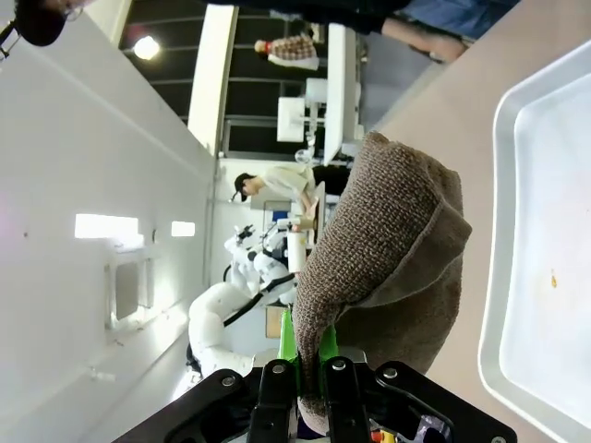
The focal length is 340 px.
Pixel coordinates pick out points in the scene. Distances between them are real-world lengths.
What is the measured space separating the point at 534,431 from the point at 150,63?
6.556 meters

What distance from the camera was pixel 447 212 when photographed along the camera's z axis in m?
0.115

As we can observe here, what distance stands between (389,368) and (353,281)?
0.108 ft

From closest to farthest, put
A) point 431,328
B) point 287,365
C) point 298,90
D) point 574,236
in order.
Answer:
point 287,365, point 431,328, point 574,236, point 298,90

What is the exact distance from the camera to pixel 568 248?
278mm

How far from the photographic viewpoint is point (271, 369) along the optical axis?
10.6 cm

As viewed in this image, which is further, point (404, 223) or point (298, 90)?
point (298, 90)

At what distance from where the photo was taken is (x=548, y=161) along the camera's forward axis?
0.312 meters

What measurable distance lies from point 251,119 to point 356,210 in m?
5.697

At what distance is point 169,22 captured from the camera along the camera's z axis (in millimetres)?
5077

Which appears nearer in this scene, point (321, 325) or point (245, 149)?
point (321, 325)

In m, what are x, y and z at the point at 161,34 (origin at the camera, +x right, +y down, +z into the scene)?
(-2.321, -3.608, 5.115)

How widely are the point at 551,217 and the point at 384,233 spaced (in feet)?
1.132

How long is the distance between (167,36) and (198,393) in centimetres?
655.1

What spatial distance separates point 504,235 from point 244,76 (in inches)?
227.04

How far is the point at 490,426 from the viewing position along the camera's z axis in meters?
0.069

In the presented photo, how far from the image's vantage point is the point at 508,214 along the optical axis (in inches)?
15.18

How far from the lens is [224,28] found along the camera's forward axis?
16.738ft

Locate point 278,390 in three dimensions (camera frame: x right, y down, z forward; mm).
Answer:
(-3, 48, 95)

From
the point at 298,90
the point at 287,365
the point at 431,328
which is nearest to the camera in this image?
the point at 287,365

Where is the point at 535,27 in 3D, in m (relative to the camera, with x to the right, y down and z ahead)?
(0.312, -0.258, 0.279)

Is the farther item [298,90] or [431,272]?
[298,90]

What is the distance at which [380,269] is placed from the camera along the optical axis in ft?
0.372
